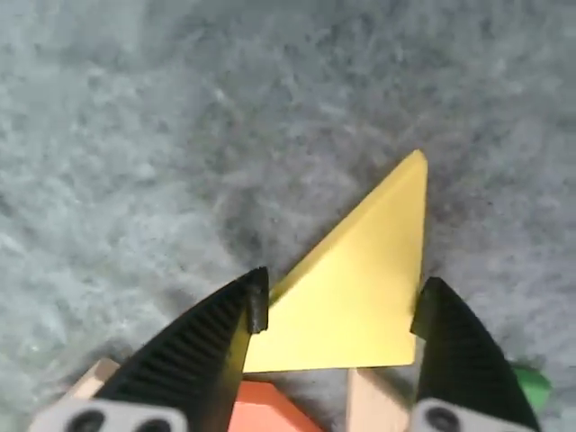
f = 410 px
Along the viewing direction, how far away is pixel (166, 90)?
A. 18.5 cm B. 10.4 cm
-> B.
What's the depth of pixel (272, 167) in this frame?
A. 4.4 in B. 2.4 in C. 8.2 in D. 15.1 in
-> A.
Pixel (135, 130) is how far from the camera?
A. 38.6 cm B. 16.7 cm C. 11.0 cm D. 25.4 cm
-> C.
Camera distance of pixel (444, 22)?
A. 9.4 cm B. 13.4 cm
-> A.
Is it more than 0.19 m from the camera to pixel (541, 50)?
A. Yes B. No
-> B.
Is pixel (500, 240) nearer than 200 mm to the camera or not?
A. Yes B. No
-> A.
